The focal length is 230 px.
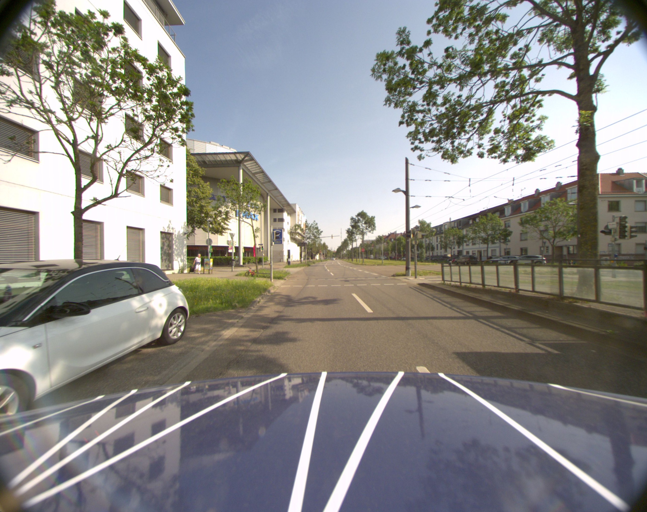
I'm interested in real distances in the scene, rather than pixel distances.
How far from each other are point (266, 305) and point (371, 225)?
3533cm

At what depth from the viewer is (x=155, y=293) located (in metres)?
3.79

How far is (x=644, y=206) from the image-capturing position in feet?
105

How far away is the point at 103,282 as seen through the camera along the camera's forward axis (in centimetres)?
296

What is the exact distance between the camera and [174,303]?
410 cm

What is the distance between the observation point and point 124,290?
128 inches

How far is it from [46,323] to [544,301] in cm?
898

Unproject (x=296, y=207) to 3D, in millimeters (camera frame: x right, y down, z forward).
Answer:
(-9757, -17710, 79227)

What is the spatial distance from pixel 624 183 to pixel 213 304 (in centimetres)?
5508

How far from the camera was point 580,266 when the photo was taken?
472 centimetres

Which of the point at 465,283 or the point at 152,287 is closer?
the point at 152,287

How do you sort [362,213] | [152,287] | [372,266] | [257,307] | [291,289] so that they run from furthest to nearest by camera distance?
[362,213], [372,266], [291,289], [257,307], [152,287]

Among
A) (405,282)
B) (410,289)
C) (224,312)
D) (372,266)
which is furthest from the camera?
(372,266)

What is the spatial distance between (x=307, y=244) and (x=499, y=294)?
1618 inches

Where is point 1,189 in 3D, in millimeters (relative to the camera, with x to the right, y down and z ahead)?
(-12310, -2633, 8653)

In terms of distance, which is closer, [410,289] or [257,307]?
[257,307]

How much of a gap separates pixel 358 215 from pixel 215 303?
37.8 m

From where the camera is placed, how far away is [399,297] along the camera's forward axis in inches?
350

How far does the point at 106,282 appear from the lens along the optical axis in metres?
3.00

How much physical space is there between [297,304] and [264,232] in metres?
49.6

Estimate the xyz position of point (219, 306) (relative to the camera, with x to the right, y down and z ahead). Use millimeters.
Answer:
(-3296, 1487, 7137)

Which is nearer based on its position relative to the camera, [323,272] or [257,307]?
[257,307]

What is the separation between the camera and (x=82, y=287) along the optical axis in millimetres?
2682
